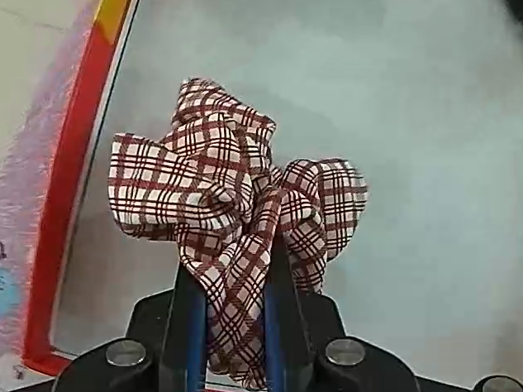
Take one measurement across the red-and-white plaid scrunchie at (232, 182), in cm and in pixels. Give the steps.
Real span ≈ 5.7 cm
Edges: (109, 163), (320, 289)
Span in the image = √((320 - 109)² + (289 - 163)²) = 246 px
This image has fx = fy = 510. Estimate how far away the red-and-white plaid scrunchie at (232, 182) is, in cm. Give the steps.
Depth = focal length × real span / span in the image = 510 × 5.7 / 246 = 11.8 cm
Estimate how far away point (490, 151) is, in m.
0.201
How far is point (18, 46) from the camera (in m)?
1.042
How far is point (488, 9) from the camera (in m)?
0.229
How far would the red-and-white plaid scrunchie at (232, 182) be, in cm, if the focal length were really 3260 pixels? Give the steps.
Depth = focal length × real span / span in the image = 3260 × 5.7 / 246 = 75.5 cm
